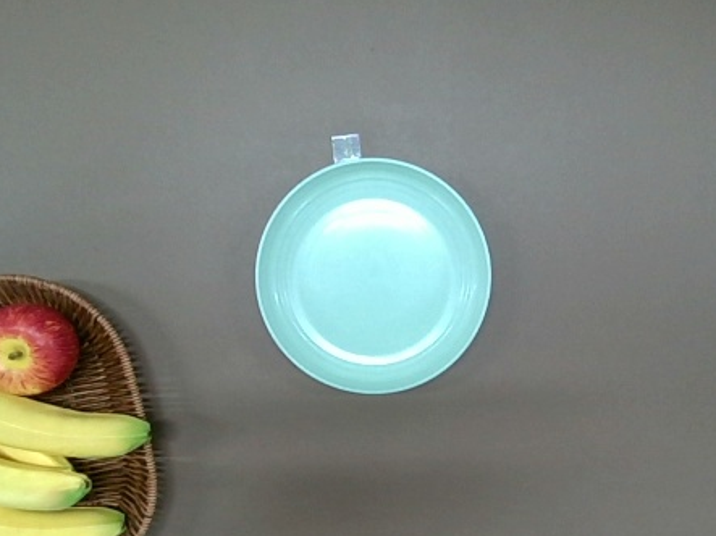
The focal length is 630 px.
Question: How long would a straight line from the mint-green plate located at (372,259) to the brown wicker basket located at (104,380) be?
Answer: Estimated: 25.8 centimetres.

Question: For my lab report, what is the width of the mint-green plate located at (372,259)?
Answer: I'd put it at 19.7 centimetres.

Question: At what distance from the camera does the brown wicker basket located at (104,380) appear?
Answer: Close to 54.8 centimetres.

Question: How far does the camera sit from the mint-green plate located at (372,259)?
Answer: Somewhere near 54.2 centimetres.

